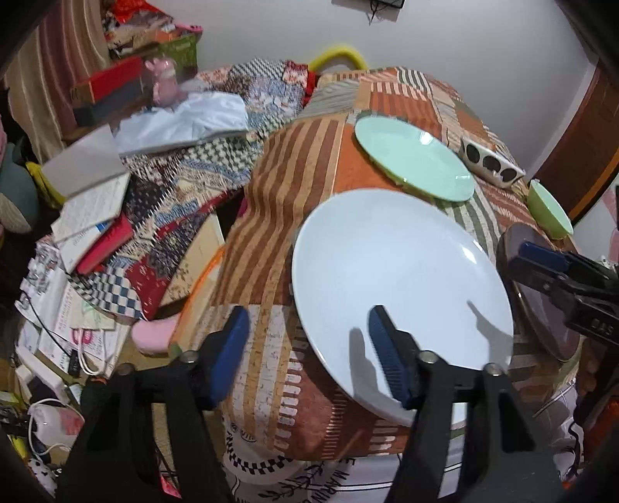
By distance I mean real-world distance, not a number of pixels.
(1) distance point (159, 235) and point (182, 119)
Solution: roughly 41.0 centimetres
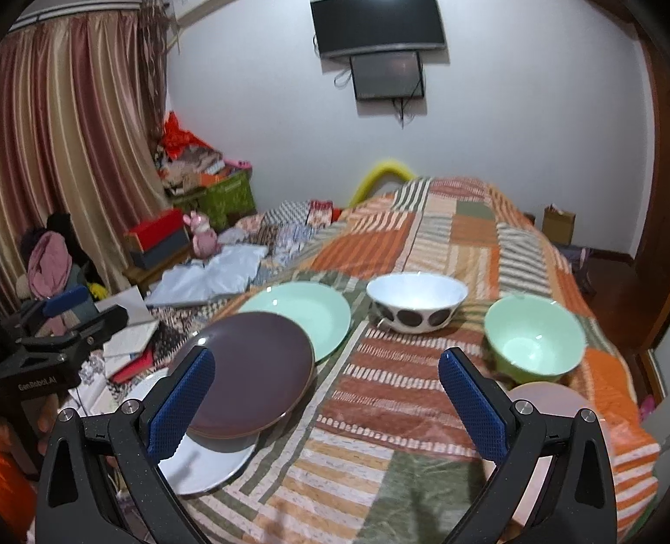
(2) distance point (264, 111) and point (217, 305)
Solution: roughly 145.4 centimetres
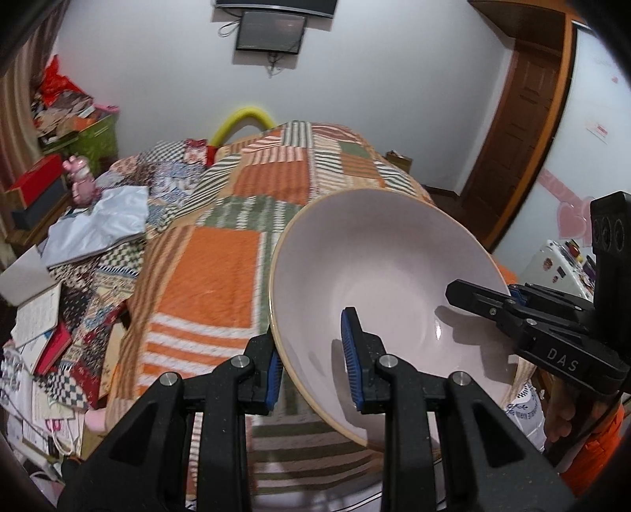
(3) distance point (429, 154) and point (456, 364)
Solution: roughly 226.5 centimetres
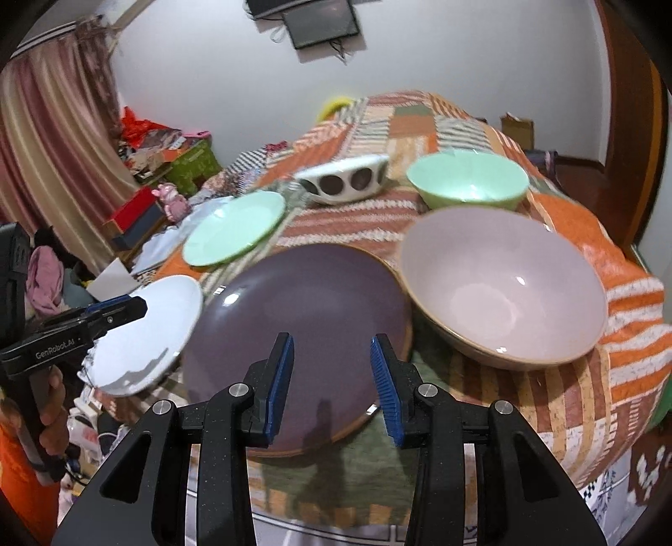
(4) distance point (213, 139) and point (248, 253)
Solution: roughly 183.7 centimetres
